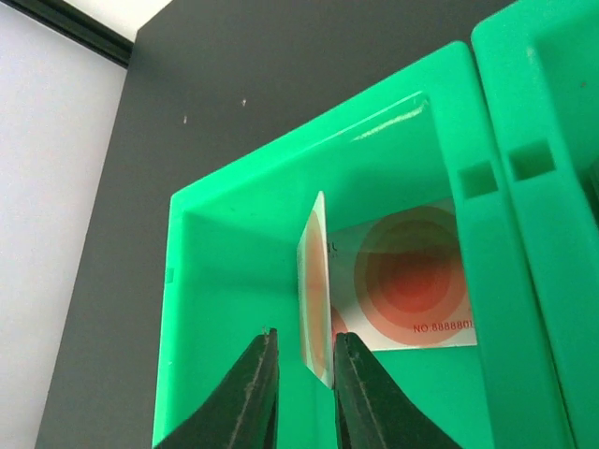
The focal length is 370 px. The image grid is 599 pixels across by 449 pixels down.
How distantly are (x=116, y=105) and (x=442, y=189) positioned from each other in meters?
0.535

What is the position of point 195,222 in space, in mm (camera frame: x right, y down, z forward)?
(-40, -1, 144)

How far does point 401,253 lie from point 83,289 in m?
0.386

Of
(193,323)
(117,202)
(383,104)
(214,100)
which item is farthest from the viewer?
(117,202)

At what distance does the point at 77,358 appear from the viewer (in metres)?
0.374

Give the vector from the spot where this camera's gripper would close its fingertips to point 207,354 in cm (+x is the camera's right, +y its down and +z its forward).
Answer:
(-3.5, 1.4, 3.9)

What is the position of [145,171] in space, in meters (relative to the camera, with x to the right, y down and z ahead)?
(-0.150, -0.054, 0.366)

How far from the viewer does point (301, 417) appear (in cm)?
16.1

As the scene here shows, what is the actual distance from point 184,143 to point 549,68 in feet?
0.963

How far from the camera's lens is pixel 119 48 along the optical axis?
1.697 ft

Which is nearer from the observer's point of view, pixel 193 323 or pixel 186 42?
pixel 193 323

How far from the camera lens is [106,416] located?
30.7 centimetres

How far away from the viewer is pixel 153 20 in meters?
0.457

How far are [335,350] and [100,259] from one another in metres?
0.375

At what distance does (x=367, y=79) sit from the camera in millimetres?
199

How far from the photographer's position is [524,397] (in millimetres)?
58

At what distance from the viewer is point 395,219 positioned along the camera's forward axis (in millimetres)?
154

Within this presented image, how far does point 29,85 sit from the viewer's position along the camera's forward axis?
0.455 meters

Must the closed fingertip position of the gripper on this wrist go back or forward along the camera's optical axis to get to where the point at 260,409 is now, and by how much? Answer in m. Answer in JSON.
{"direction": "back", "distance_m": 0.026}

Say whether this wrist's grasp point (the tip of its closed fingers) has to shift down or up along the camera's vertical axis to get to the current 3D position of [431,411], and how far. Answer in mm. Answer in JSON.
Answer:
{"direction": "down", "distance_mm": 37}

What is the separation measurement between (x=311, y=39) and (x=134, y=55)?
0.340m

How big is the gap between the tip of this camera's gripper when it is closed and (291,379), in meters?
0.076

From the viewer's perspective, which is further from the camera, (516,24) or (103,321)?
(103,321)

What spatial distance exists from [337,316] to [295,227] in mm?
43

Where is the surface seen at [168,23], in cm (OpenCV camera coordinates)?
(-14.8, -23.5, 42.1)

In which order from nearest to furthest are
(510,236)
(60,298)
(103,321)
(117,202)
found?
(510,236) < (103,321) < (117,202) < (60,298)

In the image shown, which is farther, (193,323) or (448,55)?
(193,323)
